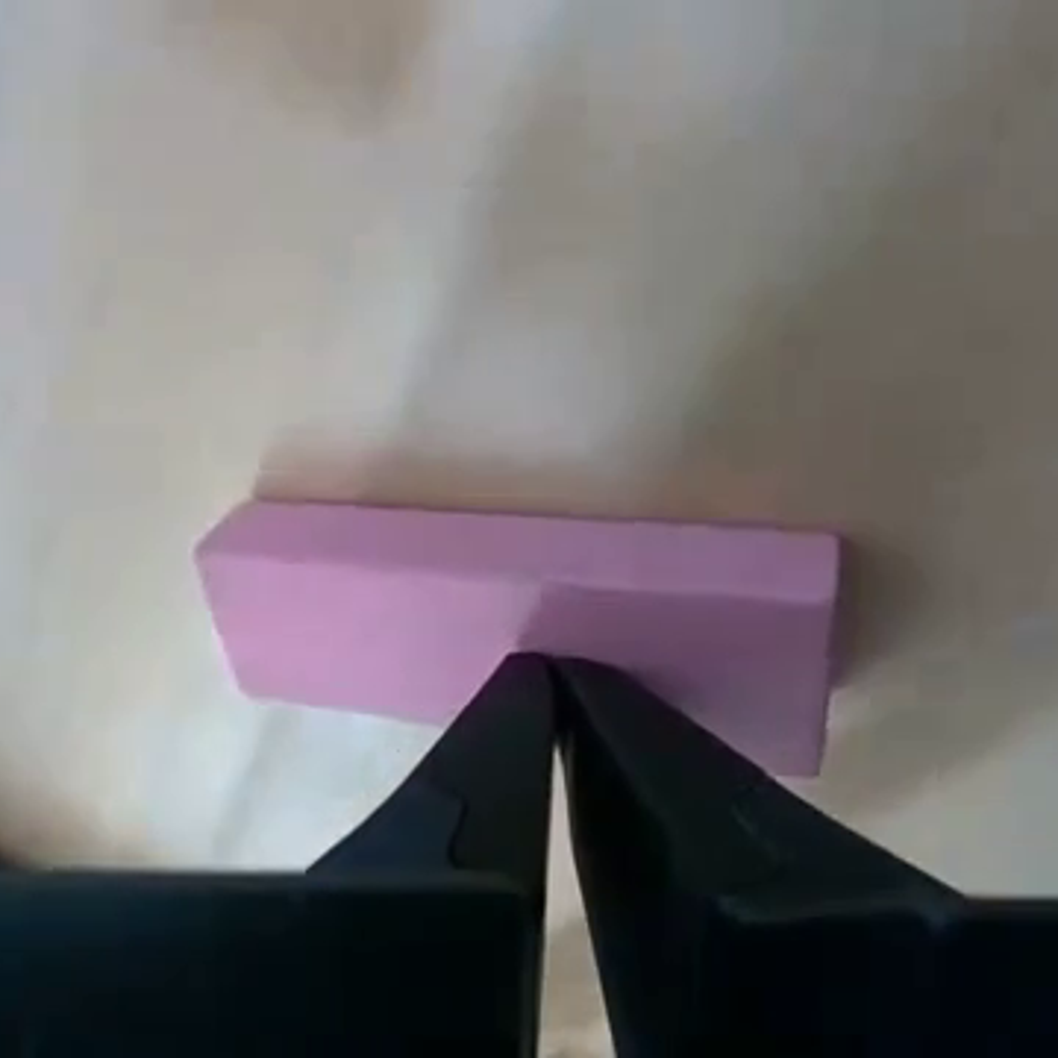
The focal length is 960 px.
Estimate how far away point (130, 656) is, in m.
0.152
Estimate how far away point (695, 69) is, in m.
0.081
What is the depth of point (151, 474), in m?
0.128
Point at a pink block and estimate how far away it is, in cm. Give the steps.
Pixel: (377, 601)
Endpoints: (205, 587), (830, 657)
Size in the image = sqrt((830 - 205)^2 + (657 - 587)^2) = 629 px
True size ≈ 7.4 cm
Depth = focal length * true size / size in the image = 960 * 7.4 / 629 = 11.3 cm
